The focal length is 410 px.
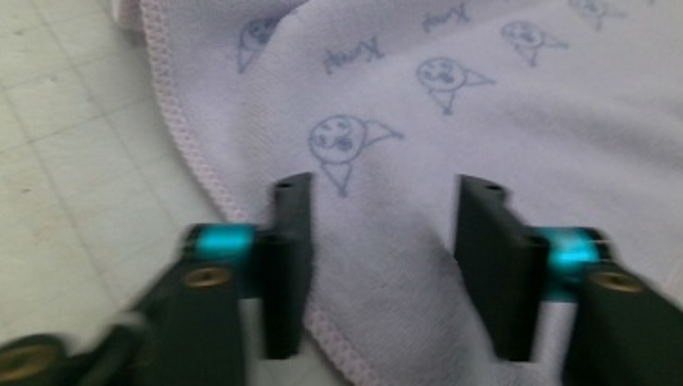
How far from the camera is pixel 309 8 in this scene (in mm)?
126

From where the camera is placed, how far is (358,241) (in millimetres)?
98

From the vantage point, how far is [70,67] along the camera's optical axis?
133 millimetres

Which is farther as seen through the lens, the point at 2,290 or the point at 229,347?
the point at 2,290

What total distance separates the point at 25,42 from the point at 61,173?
0.06 metres

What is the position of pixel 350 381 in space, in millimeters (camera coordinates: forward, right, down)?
(85, 2, 39)

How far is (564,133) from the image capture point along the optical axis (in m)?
0.14

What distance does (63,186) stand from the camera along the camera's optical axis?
11.0cm

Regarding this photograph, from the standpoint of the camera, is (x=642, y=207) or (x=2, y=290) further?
(x=642, y=207)

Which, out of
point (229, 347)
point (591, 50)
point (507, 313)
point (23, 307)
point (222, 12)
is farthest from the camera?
point (591, 50)

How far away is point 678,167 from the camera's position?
147 mm

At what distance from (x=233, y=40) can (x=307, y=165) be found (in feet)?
0.15

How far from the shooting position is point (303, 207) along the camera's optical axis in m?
0.08

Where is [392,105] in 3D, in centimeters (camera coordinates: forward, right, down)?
(12.7, 1.6, -2.7)

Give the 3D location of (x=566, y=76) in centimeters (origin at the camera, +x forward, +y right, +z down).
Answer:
(16.0, 8.9, -4.6)

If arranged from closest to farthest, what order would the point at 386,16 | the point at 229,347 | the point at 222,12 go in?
the point at 229,347
the point at 222,12
the point at 386,16

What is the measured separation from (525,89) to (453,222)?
0.07m

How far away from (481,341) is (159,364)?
0.07m

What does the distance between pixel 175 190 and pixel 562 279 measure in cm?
9.6

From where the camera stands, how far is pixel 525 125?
13.8cm

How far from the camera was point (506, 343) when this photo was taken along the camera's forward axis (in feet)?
0.24

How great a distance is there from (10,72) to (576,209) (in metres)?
0.18

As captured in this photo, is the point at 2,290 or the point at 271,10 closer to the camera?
the point at 2,290
